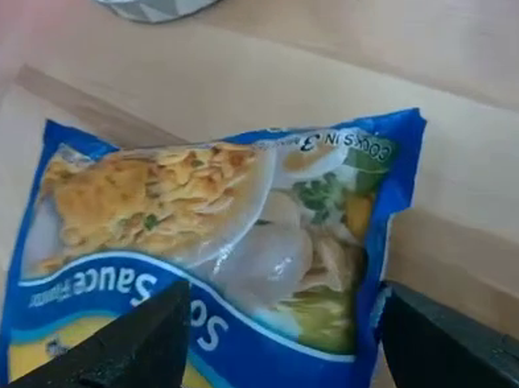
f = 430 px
The left-right offset of the packet at (210, 247) with respect to the end effector is 21 mm to the left.
